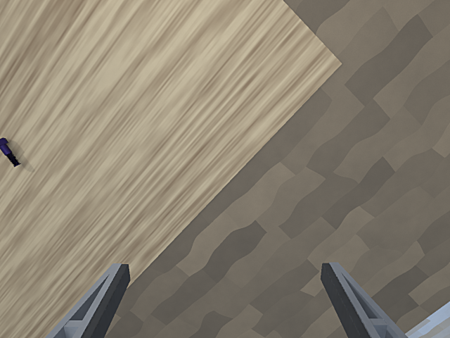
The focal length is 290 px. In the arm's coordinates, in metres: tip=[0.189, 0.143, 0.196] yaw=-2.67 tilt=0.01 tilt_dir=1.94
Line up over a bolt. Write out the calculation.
Bolt: at (8, 152)
Where the gripper would land: (224, 135)
Error right in the picture: about -0.238 m
Error up in the picture: about -0.016 m
Picture right, in the arm's axes = (cos(yaw), sin(yaw)) = (cos(-2.67), sin(-2.67)) = (-0.891, -0.454)
Picture up, in the arm's axes = (-sin(yaw), cos(yaw)) = (0.454, -0.891)
Move = error right * picture right + error up * picture up = -0.238 * (-0.891, -0.454) + (-0.016) * (0.454, -0.891) = (0.205, 0.122) m
New position = tip + move = (0.189, 0.143) + (0.205, 0.122) = (0.394, 0.265) m
Distance to move = sqrt(0.205^2 + 0.122^2) = 0.239 m
Lined up to begin with (within 0.02 m)? 0.239 >= 0.02, so no
